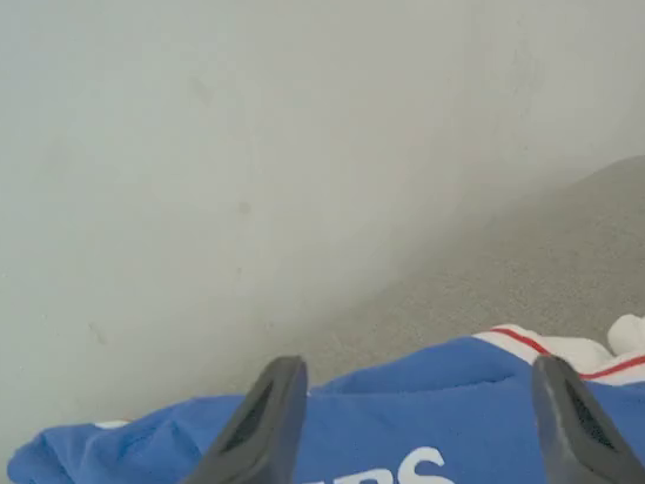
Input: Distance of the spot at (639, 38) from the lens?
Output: 0.611 m
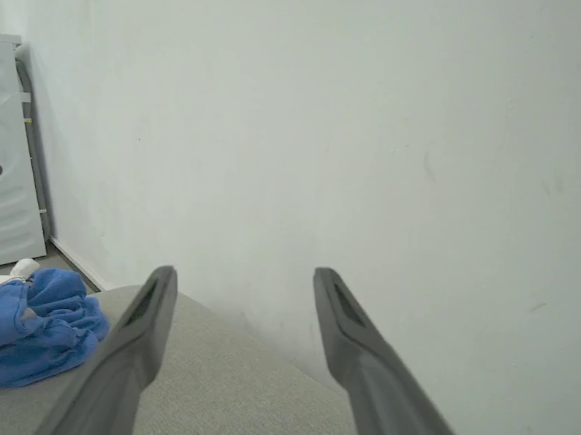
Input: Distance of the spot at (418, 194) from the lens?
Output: 0.377 m
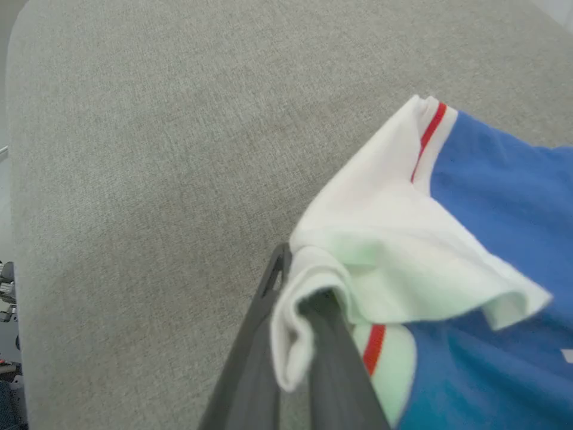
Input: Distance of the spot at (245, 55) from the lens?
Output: 0.190 m
